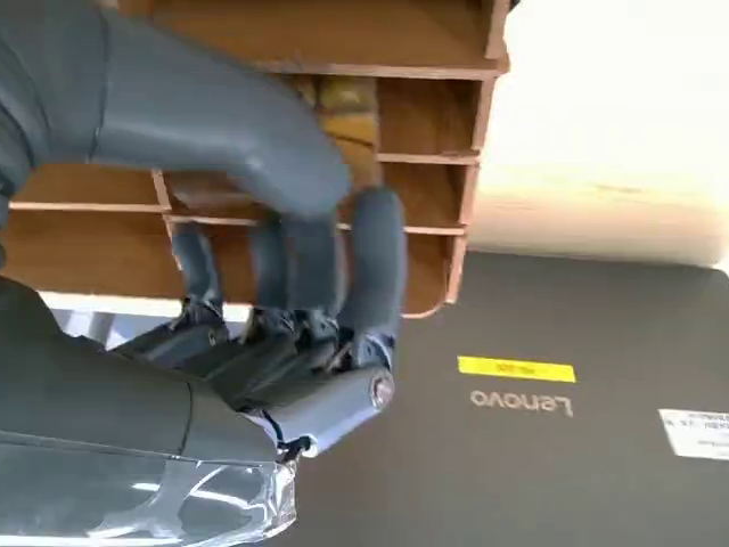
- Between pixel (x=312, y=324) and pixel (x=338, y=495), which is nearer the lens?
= pixel (x=312, y=324)
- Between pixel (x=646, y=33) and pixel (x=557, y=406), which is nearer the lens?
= pixel (x=646, y=33)
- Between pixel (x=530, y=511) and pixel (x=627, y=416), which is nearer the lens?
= pixel (x=530, y=511)
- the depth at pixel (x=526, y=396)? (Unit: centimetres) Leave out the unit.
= 31.0
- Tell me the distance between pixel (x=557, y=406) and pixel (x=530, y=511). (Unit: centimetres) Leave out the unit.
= 7.0
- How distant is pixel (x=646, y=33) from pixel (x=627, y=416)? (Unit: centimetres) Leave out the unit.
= 21.3
